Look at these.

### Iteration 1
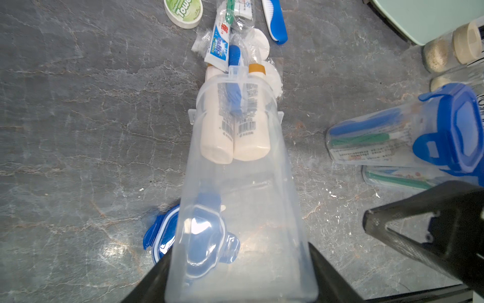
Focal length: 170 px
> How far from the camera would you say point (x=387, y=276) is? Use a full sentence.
Point (x=387, y=276) lies at roughly 34.8 cm from the camera.
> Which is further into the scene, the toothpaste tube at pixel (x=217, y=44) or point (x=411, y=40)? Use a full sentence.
Between the toothpaste tube at pixel (x=217, y=44) and point (x=411, y=40), the greater distance from the camera belongs to point (x=411, y=40).
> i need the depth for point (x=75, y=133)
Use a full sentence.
Relative to the camera, point (x=75, y=133) sits at a depth of 17.0 cm.

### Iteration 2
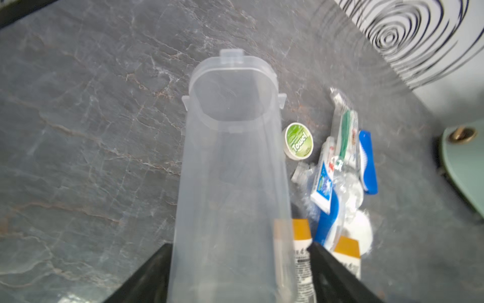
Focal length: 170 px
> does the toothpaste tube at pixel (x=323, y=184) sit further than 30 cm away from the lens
Nope.

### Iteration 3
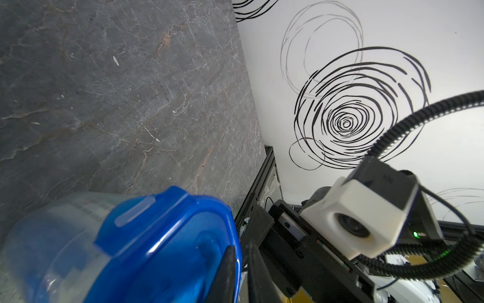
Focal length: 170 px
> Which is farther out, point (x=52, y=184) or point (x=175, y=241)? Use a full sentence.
Between point (x=52, y=184) and point (x=175, y=241), the one lying at greater depth is point (x=52, y=184).
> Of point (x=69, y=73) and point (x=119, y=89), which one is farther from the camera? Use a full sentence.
Of point (x=119, y=89) and point (x=69, y=73), the one sitting further away is point (x=119, y=89).

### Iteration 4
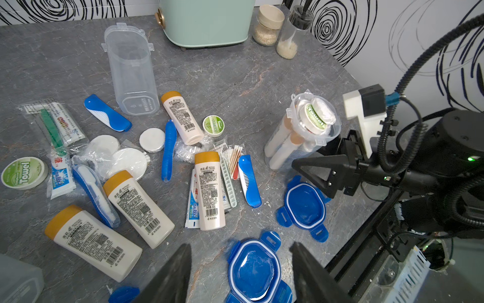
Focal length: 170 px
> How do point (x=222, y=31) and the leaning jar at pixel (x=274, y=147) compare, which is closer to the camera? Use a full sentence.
Looking at point (x=222, y=31) and the leaning jar at pixel (x=274, y=147), what sits nearer the lens is the leaning jar at pixel (x=274, y=147).
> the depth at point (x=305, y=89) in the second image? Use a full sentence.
From the lens, point (x=305, y=89) in the second image is about 25.9 cm away.
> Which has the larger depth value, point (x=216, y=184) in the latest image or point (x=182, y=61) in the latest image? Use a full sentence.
Of point (x=216, y=184) in the latest image and point (x=182, y=61) in the latest image, the more remote from the camera is point (x=182, y=61) in the latest image.
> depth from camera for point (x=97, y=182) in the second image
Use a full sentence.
The estimated depth of point (x=97, y=182) in the second image from the camera is 13.7 cm.
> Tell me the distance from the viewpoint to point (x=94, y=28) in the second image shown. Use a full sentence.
The range from the camera to point (x=94, y=28) in the second image shown is 16.3 cm.
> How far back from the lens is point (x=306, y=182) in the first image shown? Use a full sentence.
The camera is separated from point (x=306, y=182) in the first image shown by 27.8 cm.
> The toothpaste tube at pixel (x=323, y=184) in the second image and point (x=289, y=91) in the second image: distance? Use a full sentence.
The vector from the toothpaste tube at pixel (x=323, y=184) in the second image to point (x=289, y=91) in the second image has a length of 12.9 cm.
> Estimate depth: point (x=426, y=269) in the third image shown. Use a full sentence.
The camera depth at point (x=426, y=269) in the third image shown is 12.8 cm.
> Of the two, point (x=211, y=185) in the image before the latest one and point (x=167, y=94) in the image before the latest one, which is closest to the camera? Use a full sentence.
Measured from the camera, the closer of point (x=211, y=185) in the image before the latest one and point (x=167, y=94) in the image before the latest one is point (x=167, y=94) in the image before the latest one.
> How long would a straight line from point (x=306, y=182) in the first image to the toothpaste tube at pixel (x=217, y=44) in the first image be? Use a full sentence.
The real-world distance between point (x=306, y=182) in the first image and the toothpaste tube at pixel (x=217, y=44) in the first image is approximately 22.8 cm.
